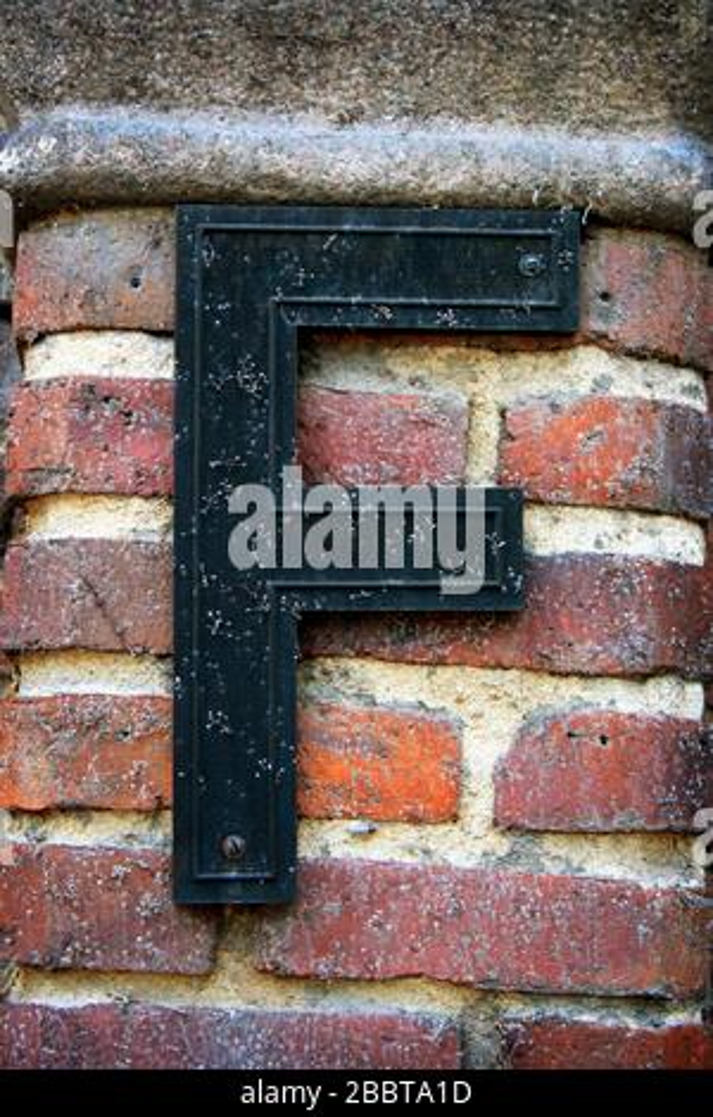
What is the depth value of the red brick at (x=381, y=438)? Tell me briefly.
Roughly 4.0 ft.
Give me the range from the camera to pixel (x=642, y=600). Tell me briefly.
The depth is 4.0 ft.
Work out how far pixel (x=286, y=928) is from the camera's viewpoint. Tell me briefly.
It's about 3.9 ft away.
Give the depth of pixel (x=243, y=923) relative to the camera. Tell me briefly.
Around 4.0 ft.
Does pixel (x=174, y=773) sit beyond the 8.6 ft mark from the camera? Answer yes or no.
no
